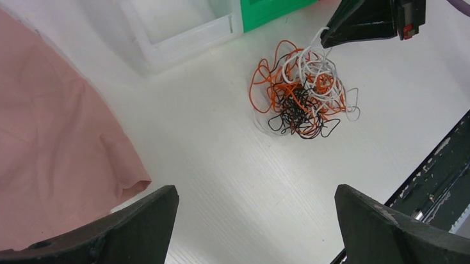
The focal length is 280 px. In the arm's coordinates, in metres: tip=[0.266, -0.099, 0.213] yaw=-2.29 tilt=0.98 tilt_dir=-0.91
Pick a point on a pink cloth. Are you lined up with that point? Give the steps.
Pink cloth: pixel (63, 167)
Going straight down, the gripper lands at: (213, 180)
Offset right in the picture ≈ -0.153 m
Offset up in the picture ≈ 0.016 m
Picture right, in the arm's axes = (cos(yaw), sin(yaw)) = (cos(-2.29), sin(-2.29)) = (-0.659, -0.752)
Picture up, in the arm's axes = (-sin(yaw), cos(yaw)) = (0.752, -0.659)
Move = offset right · picture right + offset up · picture up = -0.153 · (-0.659, -0.752) + 0.016 · (0.752, -0.659) = (0.113, 0.105) m
Target = tip + move = (0.266, -0.099) + (0.113, 0.105) = (0.379, 0.006) m
Length of the move = √(0.113² + 0.105²) = 0.154 m
Lined up (within 0.02 m)? 0.154 ≥ 0.02, so no
